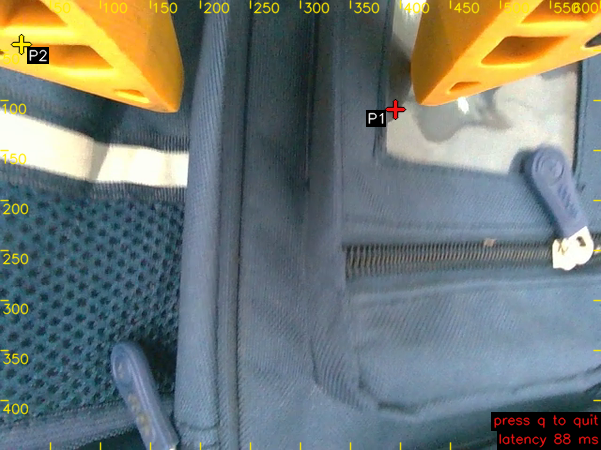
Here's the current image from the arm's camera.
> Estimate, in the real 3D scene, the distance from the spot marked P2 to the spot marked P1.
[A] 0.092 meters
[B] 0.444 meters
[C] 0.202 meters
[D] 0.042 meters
A
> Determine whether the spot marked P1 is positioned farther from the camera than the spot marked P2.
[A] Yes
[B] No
A
